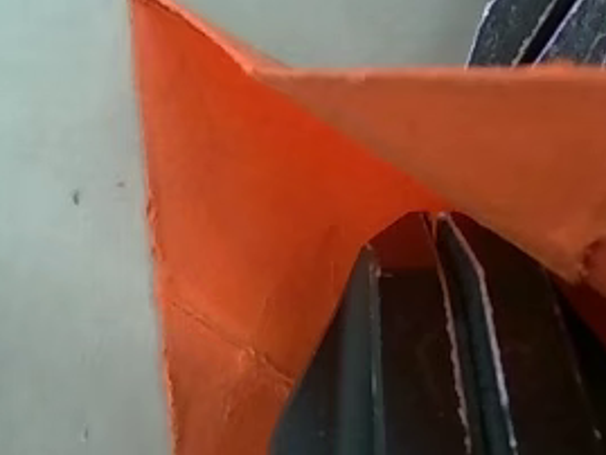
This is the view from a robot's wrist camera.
Q1. I need to know which is nearer the camera, the spot at x=93, y=55 or the spot at x=559, y=7.
A1. The spot at x=559, y=7

Q2. Estimate how far from the lens the spot at x=48, y=176 is.
A2. 115 mm

Q3. closest to cam between the spot at x=147, y=43 and the spot at x=176, y=361?
A3. The spot at x=176, y=361

Q4. Is the spot at x=138, y=424 less than 62 mm from the camera?
A4. No

Q5. In three-dimensional space, how far apart are the spot at x=559, y=7 and the spot at x=147, y=43?
A5. 57 mm

Q6. How far would I have to move to get from the spot at x=48, y=176 to the spot at x=93, y=55 in a straight line?
A6. 21 mm

